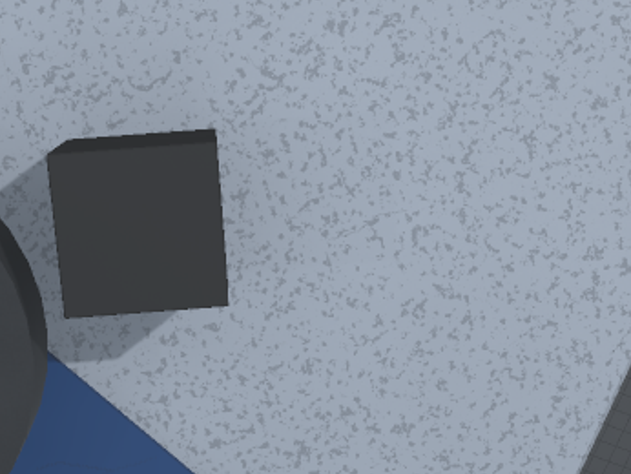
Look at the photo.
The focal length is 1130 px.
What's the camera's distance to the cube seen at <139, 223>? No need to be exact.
0.26 meters
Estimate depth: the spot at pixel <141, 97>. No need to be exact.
0.29 meters
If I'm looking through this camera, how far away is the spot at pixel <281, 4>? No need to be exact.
0.29 meters
